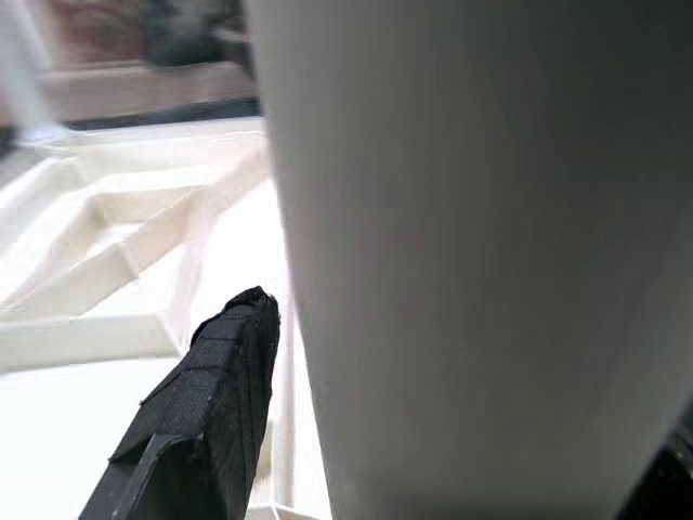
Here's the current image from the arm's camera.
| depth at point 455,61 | 4.2 cm. |
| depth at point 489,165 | 4.5 cm. |
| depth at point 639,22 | 4.0 cm. |
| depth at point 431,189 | 4.7 cm. |
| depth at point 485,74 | 4.2 cm. |
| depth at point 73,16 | 80.1 cm. |
